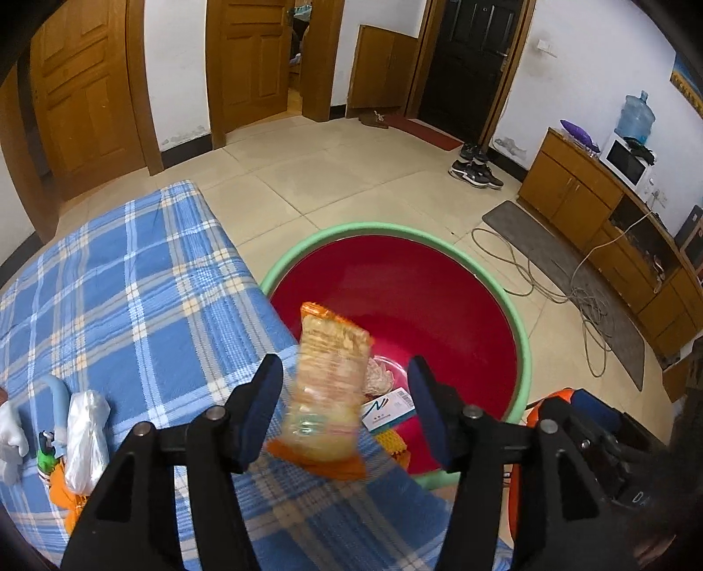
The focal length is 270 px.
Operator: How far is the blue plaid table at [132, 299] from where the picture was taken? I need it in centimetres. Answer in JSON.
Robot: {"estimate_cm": 17}
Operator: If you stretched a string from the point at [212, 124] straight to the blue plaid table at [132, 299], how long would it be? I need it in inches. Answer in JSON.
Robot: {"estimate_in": 67}
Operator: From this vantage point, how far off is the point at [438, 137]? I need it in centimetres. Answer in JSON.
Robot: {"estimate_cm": 203}
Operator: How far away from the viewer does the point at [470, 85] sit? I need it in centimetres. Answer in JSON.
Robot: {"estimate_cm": 171}
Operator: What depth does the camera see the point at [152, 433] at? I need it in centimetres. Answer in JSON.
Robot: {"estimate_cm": 6}
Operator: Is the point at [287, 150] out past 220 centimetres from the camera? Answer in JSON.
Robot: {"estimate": false}
